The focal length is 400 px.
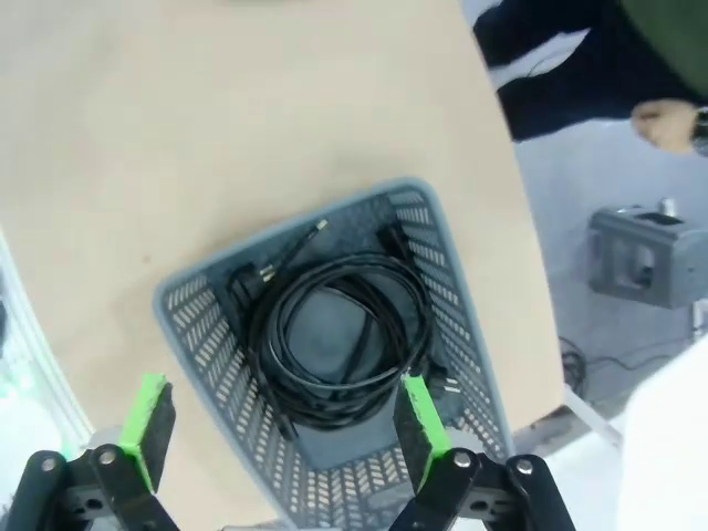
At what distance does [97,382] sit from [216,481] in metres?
0.194

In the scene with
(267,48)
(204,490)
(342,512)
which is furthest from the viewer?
(204,490)

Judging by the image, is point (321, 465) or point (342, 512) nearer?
point (342, 512)

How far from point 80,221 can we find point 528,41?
1005mm

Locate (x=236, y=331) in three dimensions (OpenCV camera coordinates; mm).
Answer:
(-122, 57, 402)

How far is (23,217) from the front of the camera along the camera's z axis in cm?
35.4

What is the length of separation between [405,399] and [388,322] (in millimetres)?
265

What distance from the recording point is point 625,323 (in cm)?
142.7

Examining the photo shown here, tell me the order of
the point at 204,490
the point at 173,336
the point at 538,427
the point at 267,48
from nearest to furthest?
1. the point at 173,336
2. the point at 267,48
3. the point at 204,490
4. the point at 538,427

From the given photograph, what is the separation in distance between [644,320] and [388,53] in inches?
66.34

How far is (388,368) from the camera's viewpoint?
0.401 m

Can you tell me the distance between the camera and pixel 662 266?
1025 millimetres

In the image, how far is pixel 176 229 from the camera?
1.255 feet

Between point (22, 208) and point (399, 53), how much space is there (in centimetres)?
46.0

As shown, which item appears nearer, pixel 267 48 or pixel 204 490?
pixel 267 48

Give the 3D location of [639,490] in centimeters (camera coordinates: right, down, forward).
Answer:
(54.8, 41.2, 55.1)

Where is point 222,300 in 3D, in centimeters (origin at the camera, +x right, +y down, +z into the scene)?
(-13.4, 2.5, 39.6)

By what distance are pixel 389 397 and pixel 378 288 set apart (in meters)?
0.114

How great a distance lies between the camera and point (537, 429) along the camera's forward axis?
1476mm

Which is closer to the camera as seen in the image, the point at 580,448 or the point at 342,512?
the point at 342,512

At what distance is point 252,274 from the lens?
36.4cm

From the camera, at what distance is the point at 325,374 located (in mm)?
428

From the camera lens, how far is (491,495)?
0.091m
